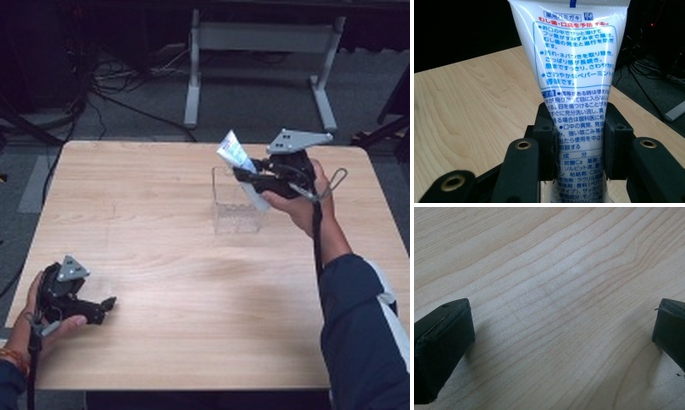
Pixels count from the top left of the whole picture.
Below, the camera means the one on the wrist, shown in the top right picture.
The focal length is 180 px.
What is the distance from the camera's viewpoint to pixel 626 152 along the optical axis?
75 mm

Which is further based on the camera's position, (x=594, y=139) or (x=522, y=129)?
(x=522, y=129)

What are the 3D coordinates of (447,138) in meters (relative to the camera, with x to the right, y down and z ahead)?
(-0.171, 0.062, 0.317)

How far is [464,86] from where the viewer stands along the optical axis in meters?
0.412

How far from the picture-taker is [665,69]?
1.589 metres

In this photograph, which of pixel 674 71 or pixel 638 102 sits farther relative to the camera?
pixel 674 71

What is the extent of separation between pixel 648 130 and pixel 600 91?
1.062 feet

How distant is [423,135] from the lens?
31.8 centimetres

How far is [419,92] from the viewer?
389mm

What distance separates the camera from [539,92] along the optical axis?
0.411 m

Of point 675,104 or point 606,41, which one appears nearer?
point 606,41

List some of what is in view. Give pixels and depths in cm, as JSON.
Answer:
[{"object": "white toothpaste tube", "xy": [573, 79], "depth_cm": 8.4}]

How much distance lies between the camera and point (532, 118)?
359mm

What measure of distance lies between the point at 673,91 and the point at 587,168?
1.718m

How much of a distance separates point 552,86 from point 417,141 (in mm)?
320

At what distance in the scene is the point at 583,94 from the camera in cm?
8.4

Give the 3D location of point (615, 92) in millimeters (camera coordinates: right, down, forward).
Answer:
(156, -21, 426)

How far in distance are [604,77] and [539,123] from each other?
0.037 m
